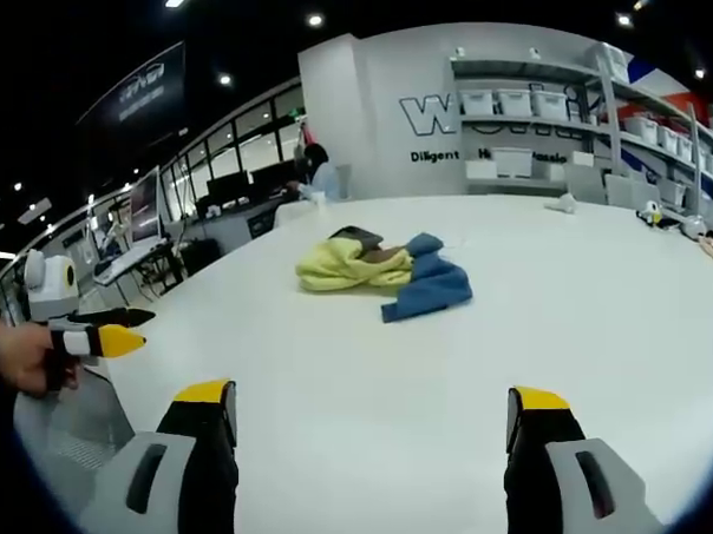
Could you estimate how far point (423, 175) is from the camera? Round it.
=> 255 centimeters
Roughly how far is point (566, 384) from point (303, 443) in the actual scene? Round it.
=> 25 centimeters
Along the viewing direction, how far away is point (478, 94)? Round it.
=> 153 centimeters
I want to know how far point (253, 457) is from point (296, 229). Round it.
=> 80 centimeters
please estimate depth for point (296, 229)
Round it.
=> 89 centimeters
what is distance of point (566, 384) to the camera
Round it.
=> 15 centimeters
What's the camera's distance to point (295, 329)? Round it.
=> 33 centimeters
In this picture, how far from the camera is point (253, 457)? Round it.
=> 16 centimeters
